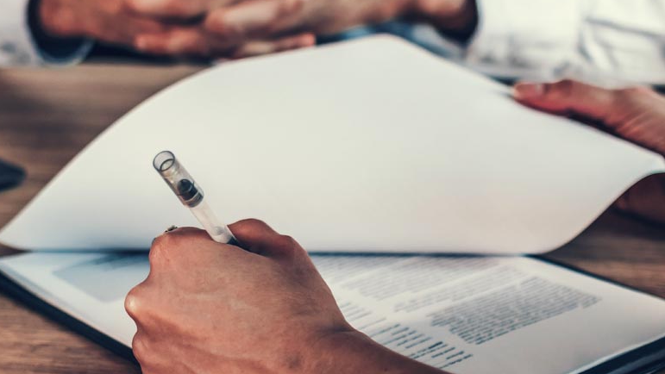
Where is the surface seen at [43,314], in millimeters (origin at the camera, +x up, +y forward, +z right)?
(-69, 626, -157)

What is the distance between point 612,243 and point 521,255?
0.25 ft

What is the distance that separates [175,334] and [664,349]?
0.80 ft

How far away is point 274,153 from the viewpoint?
0.68m

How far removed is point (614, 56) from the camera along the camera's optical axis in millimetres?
1101

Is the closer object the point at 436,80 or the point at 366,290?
the point at 366,290

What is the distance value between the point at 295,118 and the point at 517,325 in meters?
0.20

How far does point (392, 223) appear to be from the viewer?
67cm

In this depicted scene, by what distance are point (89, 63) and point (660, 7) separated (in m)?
0.56

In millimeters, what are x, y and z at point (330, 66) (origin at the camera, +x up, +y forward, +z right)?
(78, 751, -1)

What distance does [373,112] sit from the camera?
28.0 inches

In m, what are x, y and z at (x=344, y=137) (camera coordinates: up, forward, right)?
(0.03, 0.69, 0.01)

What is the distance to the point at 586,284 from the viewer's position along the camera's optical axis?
2.12 ft

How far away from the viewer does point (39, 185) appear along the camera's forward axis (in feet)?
2.71

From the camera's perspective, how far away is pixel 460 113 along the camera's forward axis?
2.40 ft

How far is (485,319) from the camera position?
23.3 inches

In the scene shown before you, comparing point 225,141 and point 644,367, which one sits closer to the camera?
point 644,367

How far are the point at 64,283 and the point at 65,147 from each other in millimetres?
279

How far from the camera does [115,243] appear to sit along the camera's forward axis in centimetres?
69

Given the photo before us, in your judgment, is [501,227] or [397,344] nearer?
[397,344]

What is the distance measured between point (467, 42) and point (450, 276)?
0.47 metres
